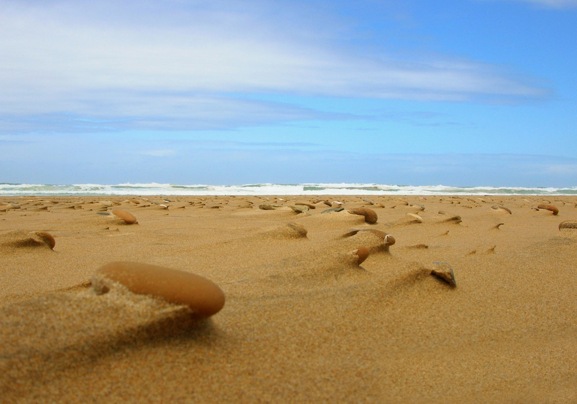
How far away does the brown pebble @ (163, 285) sit from the point where this was shot?
309 mm.
Let me know the depth of pixel (177, 321).
308 mm.
please estimate depth for pixel (29, 329)
295 mm.
Estimate the camera's range to pixel (158, 327).
305 mm.
